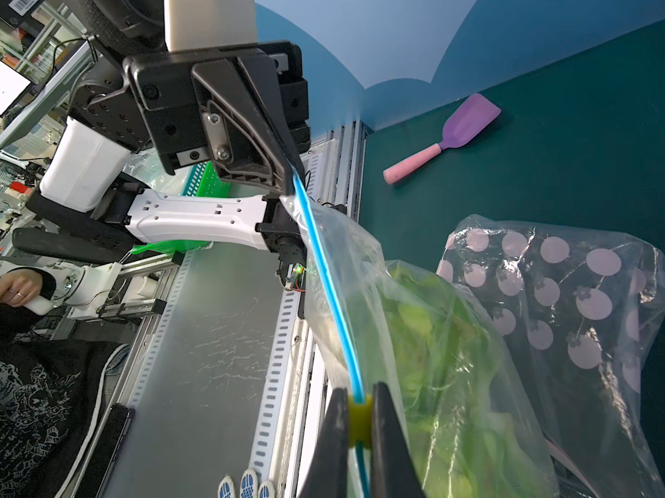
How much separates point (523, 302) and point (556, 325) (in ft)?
0.108

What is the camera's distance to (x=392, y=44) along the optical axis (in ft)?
1.664

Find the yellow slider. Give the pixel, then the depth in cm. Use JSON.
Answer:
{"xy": [358, 412], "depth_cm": 8.7}

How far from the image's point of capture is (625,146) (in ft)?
1.145

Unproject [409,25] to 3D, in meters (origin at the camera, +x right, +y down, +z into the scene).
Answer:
(0.130, -0.349, 0.480)

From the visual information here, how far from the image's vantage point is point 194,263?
0.791 metres

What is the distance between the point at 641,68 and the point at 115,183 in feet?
2.351

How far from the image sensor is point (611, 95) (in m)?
0.386

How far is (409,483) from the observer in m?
0.062

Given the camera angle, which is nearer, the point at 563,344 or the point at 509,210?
the point at 563,344

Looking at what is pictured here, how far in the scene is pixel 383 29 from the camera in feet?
1.612

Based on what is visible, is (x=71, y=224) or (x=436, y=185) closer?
(x=71, y=224)

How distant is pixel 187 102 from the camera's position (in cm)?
15.9

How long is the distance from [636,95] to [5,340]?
1391mm

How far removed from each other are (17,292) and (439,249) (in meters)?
0.986

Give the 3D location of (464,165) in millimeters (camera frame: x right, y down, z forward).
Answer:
(215, -127, 468)

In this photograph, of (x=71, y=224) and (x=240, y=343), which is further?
(x=240, y=343)

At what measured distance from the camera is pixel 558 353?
0.275 m
